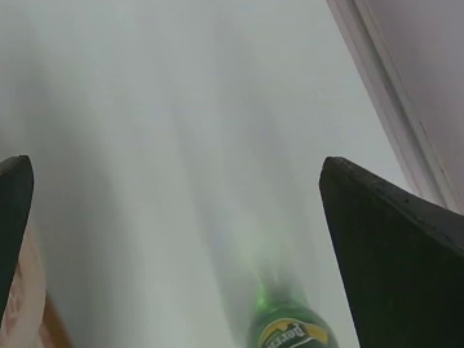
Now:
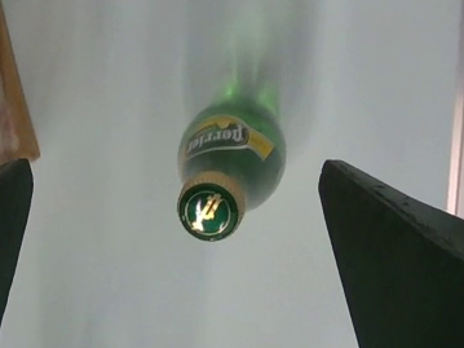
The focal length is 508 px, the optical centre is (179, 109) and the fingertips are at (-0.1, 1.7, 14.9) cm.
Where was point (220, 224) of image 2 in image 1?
out of view
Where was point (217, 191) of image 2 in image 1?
out of view
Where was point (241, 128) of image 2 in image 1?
[297, 325]
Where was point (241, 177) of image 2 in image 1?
out of view
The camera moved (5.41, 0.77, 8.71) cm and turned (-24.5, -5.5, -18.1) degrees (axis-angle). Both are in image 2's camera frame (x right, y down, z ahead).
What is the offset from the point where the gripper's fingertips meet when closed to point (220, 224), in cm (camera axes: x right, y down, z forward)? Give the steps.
In image 1: out of view, so can't triangulate
Estimated depth: about 20.9 cm
Right of the camera = (x - centre x) * depth / focal length = (220 - 179) * 20.9 / 508 = 1.7 cm
Down from the camera = (y - centre y) * depth / focal length = (224 - 109) * 20.9 / 508 = 4.7 cm
From the fingertips = (right, down, depth) - fingertips = (1.7, 4.7, 20.9) - (-0.1, 1.7, 14.9) = (1.8, 3.0, 6.0) cm
If I closed now, would that point be between the fingertips? no
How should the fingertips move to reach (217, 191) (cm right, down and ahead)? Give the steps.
In image 1: out of view, so can't triangulate
Estimated depth: about 21.0 cm
Right of the camera = (x - centre x) * depth / focal length = (217 - 179) * 21.0 / 508 = 1.6 cm
Down from the camera = (y - centre y) * depth / focal length = (191 - 109) * 21.0 / 508 = 3.4 cm
From the fingertips = (right, down, depth) - fingertips = (1.6, 3.4, 21.0) - (-0.1, 1.7, 14.9) = (1.7, 1.7, 6.1) cm
If I closed now, would that point be between the fingertips? no
